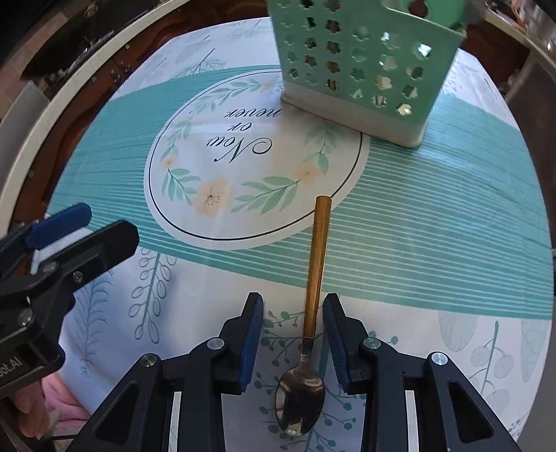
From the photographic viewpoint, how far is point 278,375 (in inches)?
4.48

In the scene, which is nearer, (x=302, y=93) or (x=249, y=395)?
(x=249, y=395)

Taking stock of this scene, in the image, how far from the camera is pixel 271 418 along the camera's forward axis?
0.10m

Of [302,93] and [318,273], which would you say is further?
[302,93]

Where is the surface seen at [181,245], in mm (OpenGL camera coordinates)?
(-70, -13, -154)

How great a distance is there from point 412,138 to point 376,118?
0.03m

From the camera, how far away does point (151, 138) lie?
0.21 metres

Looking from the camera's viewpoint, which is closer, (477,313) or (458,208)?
(477,313)

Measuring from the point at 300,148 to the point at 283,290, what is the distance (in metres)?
0.10

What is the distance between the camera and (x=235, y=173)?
167 millimetres

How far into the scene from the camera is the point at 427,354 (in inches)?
3.96

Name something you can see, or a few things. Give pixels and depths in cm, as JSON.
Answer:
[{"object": "gold-handled steel spoon", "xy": [312, 305], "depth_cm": 12.2}]

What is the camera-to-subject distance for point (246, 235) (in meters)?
0.15

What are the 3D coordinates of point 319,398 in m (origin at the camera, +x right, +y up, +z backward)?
(0.021, -0.093, -0.097)

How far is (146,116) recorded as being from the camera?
23.1cm

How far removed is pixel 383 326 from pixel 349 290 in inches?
1.20

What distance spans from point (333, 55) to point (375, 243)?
0.13 m

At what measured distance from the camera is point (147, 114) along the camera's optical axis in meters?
0.23
